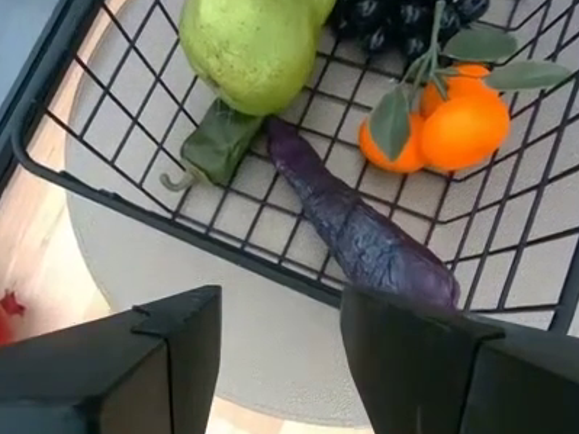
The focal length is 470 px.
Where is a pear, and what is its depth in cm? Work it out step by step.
Pixel: (256, 9)
Edge pixels: (184, 4), (315, 48)
Span in pixels = √((315 - 184)² + (48 - 4)²) = 138 px
Real span ≈ 7.4 cm
Depth = focal length × real span / span in pixels = 470 × 7.4 / 138 = 25.2 cm
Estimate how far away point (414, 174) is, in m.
0.308
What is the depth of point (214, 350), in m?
0.089
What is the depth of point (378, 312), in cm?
8.9
